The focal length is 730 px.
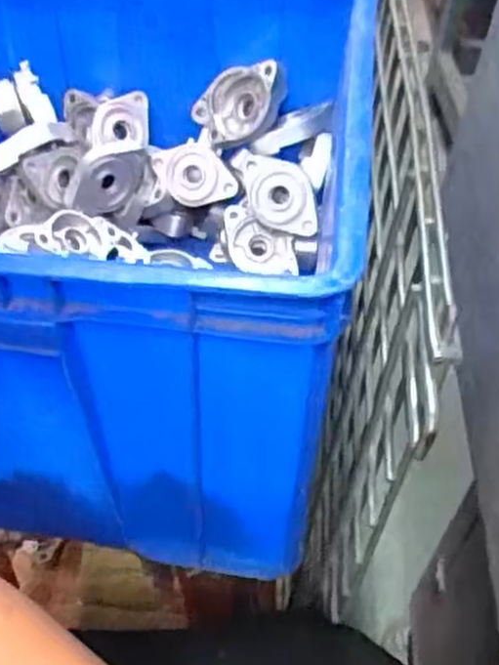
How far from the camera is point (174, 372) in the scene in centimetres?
41.9

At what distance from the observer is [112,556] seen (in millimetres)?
1064

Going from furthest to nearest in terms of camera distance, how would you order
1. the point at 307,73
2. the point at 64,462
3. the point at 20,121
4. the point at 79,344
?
the point at 307,73
the point at 20,121
the point at 64,462
the point at 79,344

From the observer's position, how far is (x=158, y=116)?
0.862 metres

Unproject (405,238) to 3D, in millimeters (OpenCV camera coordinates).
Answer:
(96, -57, 483)

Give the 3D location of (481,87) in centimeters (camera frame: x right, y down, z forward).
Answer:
(17.1, -18.3, 59.6)

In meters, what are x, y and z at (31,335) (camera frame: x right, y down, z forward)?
(-0.126, 0.002, 0.406)

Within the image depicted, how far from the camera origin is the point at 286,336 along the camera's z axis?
1.268ft

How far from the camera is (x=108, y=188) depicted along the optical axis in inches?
30.94

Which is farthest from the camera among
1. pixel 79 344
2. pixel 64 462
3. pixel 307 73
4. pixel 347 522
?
pixel 307 73

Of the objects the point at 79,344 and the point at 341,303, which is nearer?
the point at 341,303

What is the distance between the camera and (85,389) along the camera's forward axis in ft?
1.455

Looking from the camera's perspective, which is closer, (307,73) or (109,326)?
(109,326)

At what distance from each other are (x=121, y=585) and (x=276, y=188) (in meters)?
0.644

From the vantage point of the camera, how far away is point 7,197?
77.2 centimetres

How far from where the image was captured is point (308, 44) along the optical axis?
80.2 centimetres

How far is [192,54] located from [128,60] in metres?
0.074

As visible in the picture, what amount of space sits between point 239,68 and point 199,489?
481mm

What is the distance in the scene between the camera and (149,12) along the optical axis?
2.560 feet

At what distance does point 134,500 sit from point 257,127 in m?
0.439

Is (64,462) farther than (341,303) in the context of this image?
Yes

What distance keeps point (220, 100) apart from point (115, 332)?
1.586ft

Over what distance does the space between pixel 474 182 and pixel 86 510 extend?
0.388 metres
